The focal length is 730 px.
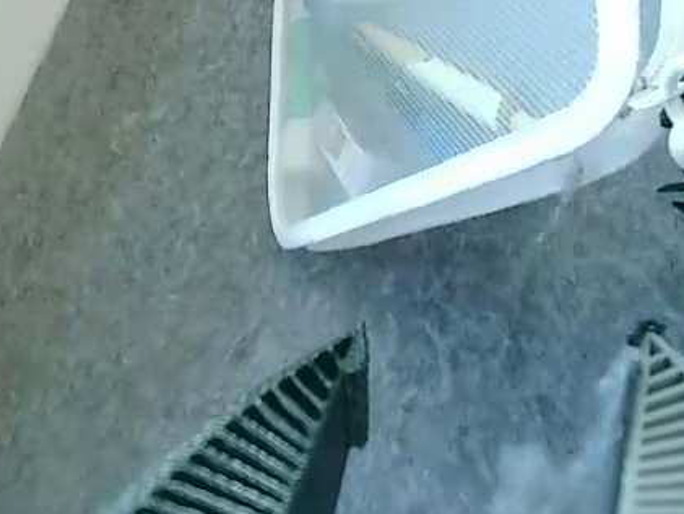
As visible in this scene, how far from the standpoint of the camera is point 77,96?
0.417 m

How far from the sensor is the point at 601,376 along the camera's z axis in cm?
25.4

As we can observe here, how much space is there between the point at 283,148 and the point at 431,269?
0.277 ft

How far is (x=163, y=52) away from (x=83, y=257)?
0.114m

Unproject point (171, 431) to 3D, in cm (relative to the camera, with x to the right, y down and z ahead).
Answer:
(-7.7, 7.9, 34.5)

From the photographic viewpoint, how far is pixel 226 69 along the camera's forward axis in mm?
366

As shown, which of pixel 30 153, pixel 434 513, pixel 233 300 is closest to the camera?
pixel 434 513

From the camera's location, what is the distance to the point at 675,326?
0.805 feet

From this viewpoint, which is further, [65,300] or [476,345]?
[65,300]

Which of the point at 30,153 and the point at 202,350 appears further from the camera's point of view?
the point at 30,153

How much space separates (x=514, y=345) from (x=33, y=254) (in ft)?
0.893

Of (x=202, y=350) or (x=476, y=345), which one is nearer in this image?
(x=476, y=345)

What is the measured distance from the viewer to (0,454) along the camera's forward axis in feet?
1.306

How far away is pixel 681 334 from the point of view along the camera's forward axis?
24.4 cm

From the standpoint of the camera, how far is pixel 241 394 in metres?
0.329

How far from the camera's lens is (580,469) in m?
0.253

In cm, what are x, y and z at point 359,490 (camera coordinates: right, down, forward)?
(0.7, 9.2, 29.3)

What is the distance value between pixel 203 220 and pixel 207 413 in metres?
0.090

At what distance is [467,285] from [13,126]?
0.297 m

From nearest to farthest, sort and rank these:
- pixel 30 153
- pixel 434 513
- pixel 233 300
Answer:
pixel 434 513 → pixel 233 300 → pixel 30 153

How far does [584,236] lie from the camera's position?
265 millimetres

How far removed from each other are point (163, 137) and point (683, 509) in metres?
0.337

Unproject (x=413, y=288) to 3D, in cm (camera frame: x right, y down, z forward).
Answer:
(2.9, 1.3, 29.5)
